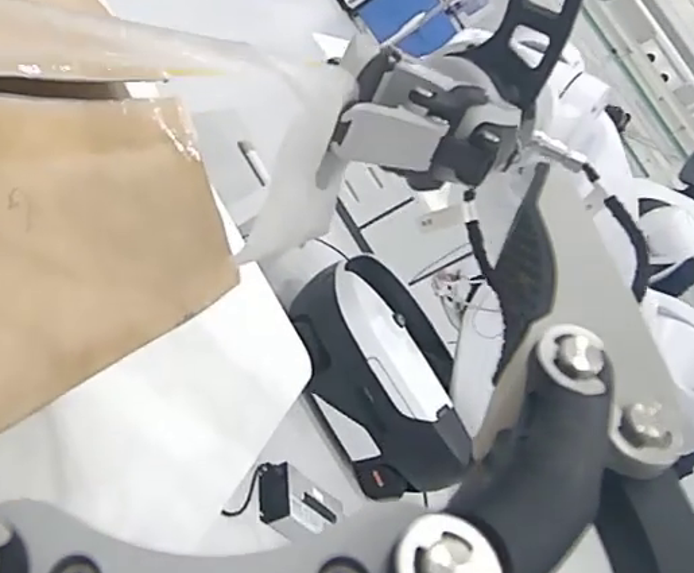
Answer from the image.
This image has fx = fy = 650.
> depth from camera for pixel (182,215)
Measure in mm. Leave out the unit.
348
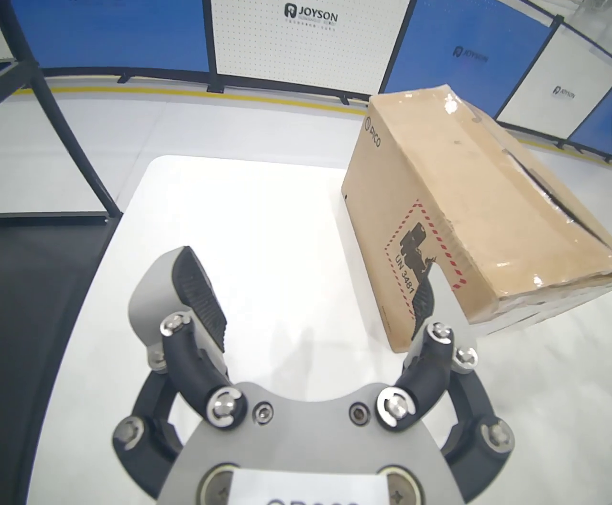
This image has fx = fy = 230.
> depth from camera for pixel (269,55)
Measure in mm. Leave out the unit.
1787
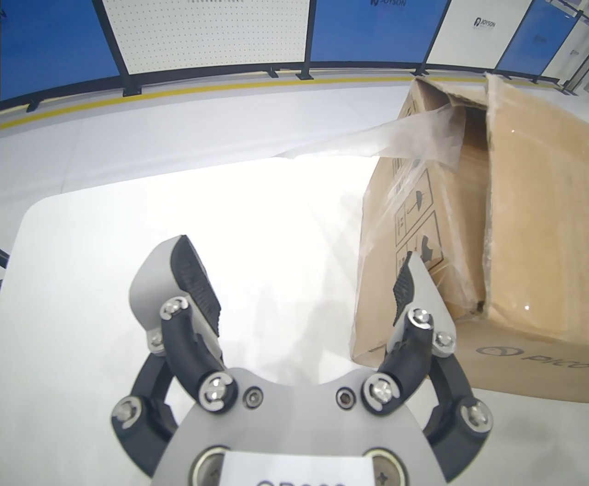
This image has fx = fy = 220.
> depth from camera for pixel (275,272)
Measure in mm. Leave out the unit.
255
